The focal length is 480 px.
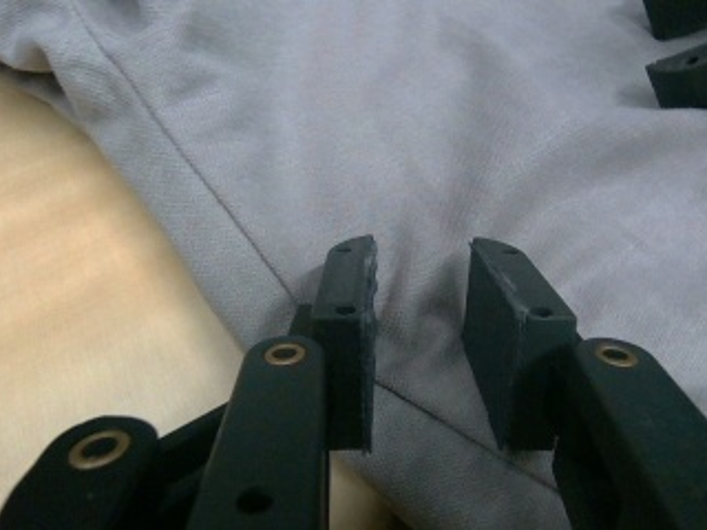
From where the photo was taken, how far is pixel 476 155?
0.422 ft

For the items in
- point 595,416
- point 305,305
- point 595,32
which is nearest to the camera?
point 595,416

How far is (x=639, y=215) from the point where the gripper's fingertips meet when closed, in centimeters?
5.8

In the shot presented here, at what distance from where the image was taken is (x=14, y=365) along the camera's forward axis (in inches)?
4.38

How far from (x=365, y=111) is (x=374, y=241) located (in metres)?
0.06

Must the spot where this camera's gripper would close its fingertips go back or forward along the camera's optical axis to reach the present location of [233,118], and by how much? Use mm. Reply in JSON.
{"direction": "forward", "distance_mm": 20}

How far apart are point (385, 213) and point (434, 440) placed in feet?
0.18

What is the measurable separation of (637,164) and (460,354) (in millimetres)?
75

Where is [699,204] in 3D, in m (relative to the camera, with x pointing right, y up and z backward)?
(0.087, 0.015, -0.116)

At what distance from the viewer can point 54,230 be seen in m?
0.13

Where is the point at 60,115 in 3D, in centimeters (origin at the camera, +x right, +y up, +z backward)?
(-8.8, 4.5, -14.9)

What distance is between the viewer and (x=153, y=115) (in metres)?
0.13

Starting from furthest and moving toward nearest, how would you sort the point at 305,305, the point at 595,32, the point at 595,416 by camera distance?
1. the point at 595,32
2. the point at 305,305
3. the point at 595,416

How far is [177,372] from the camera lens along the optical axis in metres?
0.11

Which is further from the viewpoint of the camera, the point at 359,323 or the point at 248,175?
the point at 248,175

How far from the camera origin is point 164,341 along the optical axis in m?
0.11

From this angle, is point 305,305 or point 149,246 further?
point 149,246

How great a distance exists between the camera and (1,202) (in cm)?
13.5

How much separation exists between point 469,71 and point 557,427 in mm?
121

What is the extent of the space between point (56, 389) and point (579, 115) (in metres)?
0.15

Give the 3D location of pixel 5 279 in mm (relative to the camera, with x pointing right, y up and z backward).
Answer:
(-86, -4, -122)

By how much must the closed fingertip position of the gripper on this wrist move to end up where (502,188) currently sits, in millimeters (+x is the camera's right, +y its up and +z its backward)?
(22, 27, -6)

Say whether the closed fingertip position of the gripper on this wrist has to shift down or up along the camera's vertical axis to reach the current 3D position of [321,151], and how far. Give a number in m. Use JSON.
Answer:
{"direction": "up", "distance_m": 0.038}

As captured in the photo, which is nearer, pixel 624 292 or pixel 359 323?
pixel 359 323

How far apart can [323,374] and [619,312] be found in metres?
0.07

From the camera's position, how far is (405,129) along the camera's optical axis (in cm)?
13.8

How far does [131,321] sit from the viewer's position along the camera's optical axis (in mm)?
116
